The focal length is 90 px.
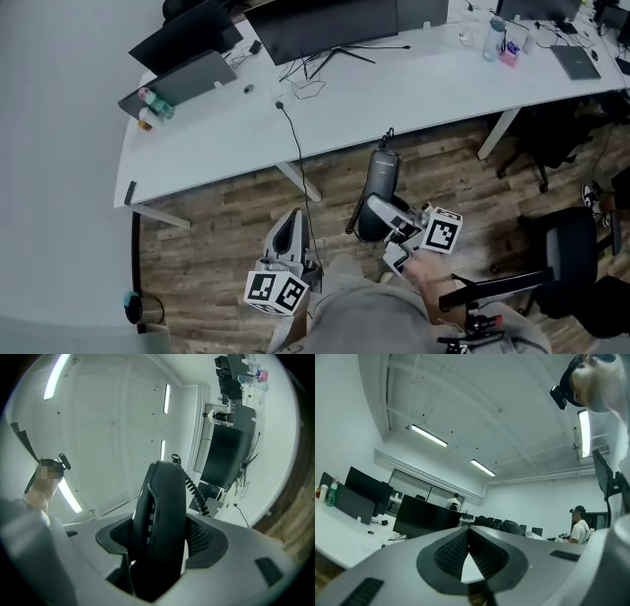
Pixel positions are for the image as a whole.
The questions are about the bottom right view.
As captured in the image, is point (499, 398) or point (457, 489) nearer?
point (499, 398)

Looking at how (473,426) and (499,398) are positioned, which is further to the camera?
(473,426)

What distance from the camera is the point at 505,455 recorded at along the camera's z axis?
326.1 cm

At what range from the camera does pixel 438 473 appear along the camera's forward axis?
3621 millimetres

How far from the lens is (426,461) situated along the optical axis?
134.67 inches

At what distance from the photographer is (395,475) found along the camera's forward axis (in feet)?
10.006

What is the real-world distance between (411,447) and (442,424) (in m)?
1.672

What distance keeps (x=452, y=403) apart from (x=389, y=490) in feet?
7.669

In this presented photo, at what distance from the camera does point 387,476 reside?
9.073ft

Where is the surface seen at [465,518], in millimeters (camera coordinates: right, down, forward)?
(-313, 1774, 4070)

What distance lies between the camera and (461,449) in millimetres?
3300

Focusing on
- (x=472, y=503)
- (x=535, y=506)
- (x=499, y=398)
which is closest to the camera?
(x=499, y=398)

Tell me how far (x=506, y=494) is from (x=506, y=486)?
37.9 cm

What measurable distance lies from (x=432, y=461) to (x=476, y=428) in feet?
7.154

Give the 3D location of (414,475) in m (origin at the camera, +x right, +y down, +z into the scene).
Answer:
(-2.304, -0.184, 3.247)

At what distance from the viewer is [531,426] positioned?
1899 mm

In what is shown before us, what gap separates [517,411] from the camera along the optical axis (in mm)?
1688
